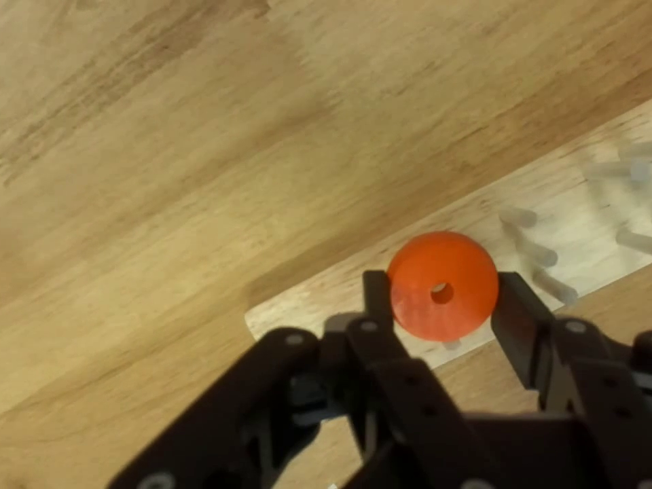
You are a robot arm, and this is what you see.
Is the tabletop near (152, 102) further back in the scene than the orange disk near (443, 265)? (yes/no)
yes
